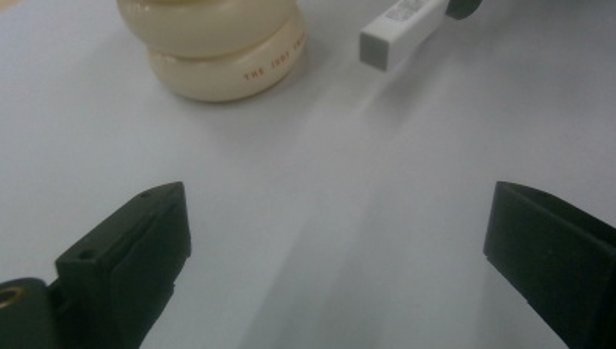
> How far back from the lens is pixel x=595, y=96? Answer in a sentence.
It's about 192 millimeters away.
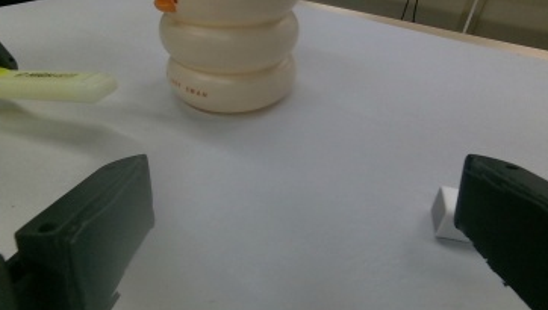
> How far back from the lens is pixel x=342, y=212? Answer in a sentence.
It's about 176 millimeters away.
